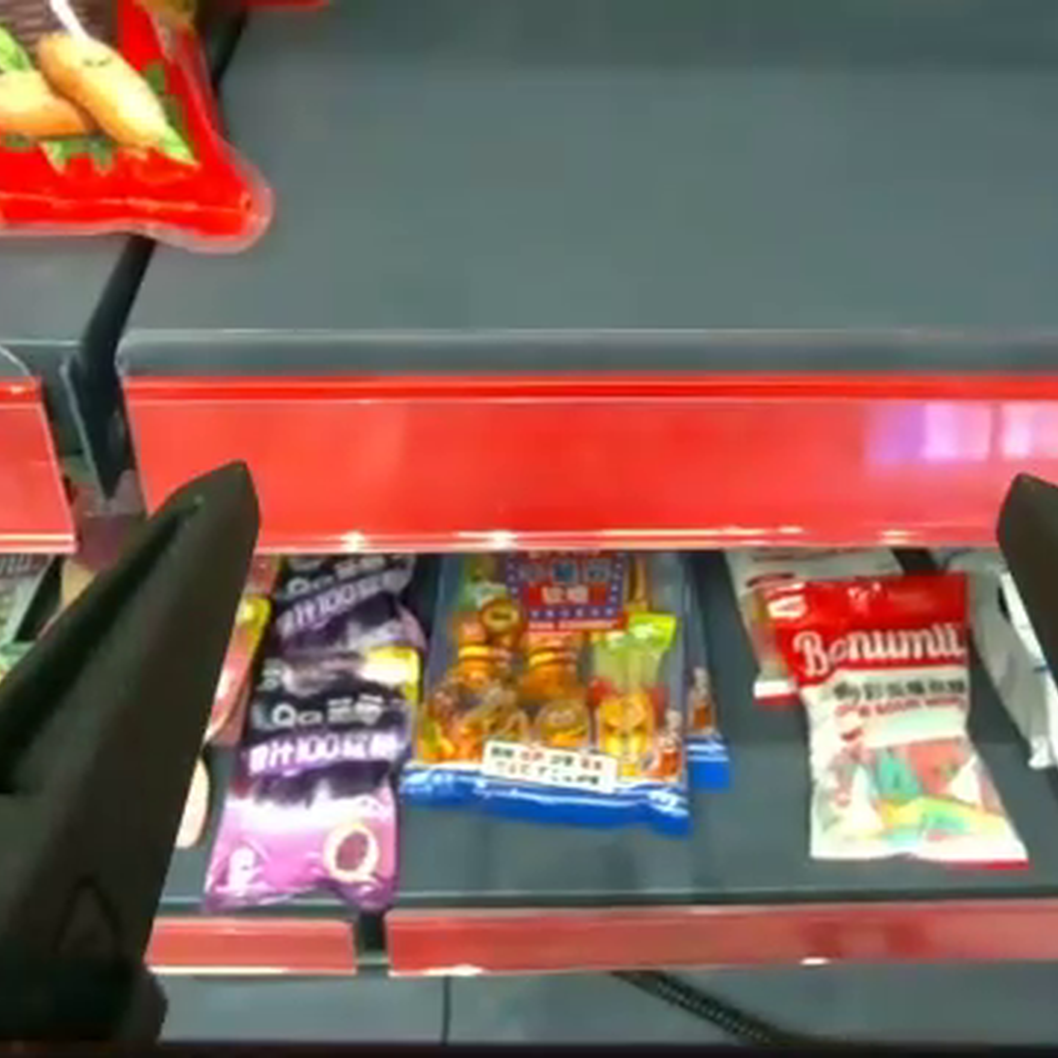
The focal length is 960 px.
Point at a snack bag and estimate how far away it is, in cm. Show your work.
Position in the image: (868, 633)
Edges: (867, 580), (919, 858)
Apparent size = sqrt((919 - 867)**2 + (858 - 580)**2) = 283 px
Physical size ~ 16.8 cm
Distance from the camera = focal length * physical size / apparent size = 960 * 16.8 / 283 = 57.0 cm
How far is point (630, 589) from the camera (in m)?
0.59
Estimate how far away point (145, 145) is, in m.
0.22
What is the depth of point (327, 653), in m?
0.59
